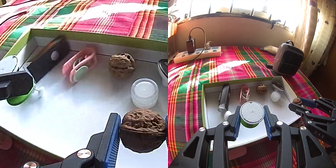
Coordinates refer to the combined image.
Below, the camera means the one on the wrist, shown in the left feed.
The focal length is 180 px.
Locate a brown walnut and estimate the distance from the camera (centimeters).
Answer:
(143, 129), 10.0 centimeters

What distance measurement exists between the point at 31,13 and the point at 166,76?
0.34 m

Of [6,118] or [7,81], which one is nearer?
[7,81]

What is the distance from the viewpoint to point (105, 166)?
0.08 metres

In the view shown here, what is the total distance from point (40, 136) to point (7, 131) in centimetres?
3.7

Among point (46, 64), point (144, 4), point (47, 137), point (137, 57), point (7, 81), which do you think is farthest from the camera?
point (144, 4)

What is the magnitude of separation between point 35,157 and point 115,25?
222mm

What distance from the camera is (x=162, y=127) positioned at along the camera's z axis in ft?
0.33

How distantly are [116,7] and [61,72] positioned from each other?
17.0 cm

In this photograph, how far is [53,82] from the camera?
232mm

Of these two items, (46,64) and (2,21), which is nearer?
(46,64)

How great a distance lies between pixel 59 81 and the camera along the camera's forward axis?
0.754 feet

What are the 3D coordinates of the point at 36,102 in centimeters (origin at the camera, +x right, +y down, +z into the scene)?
(-6.0, 2.3, 21.9)

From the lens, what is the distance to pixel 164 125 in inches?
3.97

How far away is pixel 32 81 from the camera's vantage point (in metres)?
0.14

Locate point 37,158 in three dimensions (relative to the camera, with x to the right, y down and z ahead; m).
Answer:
(-0.053, 0.076, 0.176)

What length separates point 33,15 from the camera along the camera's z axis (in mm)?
380

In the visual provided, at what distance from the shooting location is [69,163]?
79 mm
